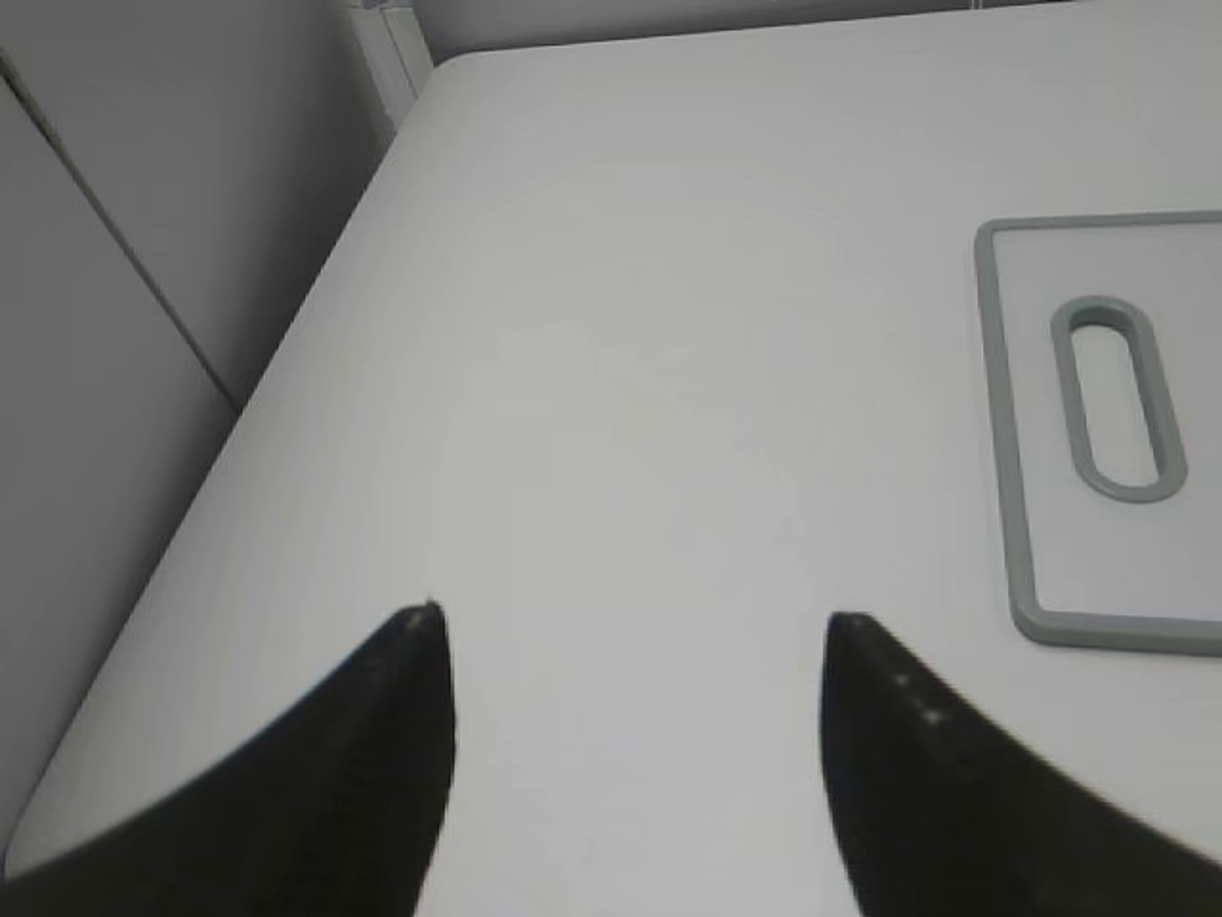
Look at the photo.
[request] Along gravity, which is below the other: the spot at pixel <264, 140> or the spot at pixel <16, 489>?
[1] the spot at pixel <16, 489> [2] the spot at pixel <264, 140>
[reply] 2
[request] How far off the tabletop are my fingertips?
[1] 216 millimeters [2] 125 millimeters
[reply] 1
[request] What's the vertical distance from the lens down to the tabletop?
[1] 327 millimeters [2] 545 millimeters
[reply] 1
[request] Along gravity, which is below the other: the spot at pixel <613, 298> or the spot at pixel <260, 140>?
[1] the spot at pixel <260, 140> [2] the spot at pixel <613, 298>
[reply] 2
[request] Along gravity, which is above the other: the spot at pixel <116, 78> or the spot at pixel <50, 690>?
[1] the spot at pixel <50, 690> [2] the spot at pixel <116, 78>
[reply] 2
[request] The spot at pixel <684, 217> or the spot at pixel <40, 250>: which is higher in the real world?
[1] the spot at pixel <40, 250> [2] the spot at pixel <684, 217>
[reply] 1
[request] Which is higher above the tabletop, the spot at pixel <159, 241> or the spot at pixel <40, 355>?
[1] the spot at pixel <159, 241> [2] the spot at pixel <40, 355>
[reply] 2
